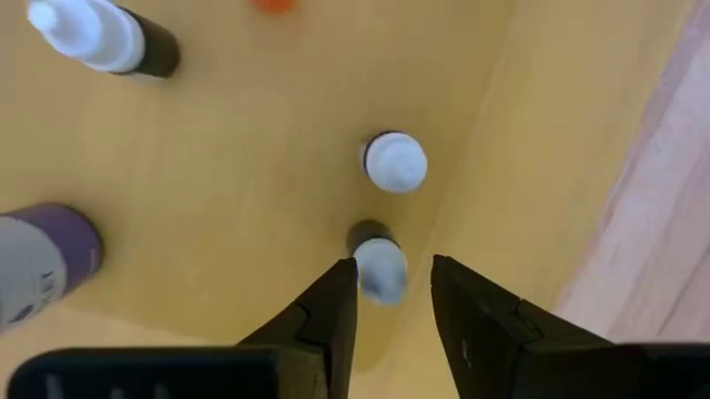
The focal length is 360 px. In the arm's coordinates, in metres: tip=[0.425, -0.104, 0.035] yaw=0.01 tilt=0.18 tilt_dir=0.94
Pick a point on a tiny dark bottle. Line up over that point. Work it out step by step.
Tiny dark bottle: pixel (377, 265)
Going straight down, the gripper lands at: (391, 266)
Gap right in the picture ≈ -0.005 m
Gap up in the picture ≈ 0.001 m
Picture right, in the arm's axes = (cos(yaw), sin(yaw)) = (cos(0.01), sin(0.01)) = (1.000, 0.010)
Picture up, in the arm's axes = (-sin(yaw), cos(yaw)) = (-0.010, 1.000)
Move = gap right × picture right + gap up × picture up = -0.005 × (1.000, 0.010) + 0.001 × (-0.010, 1.000) = (-0.005, 0.001) m
Target = tip + move = (0.425, -0.104) + (-0.005, 0.001) = (0.420, -0.103) m
Length of the move = √((-0.005)² + 0.001²) = 0.005 m
Lined up to begin with (within 0.02 m)? 0.005 < 0.02, so yes
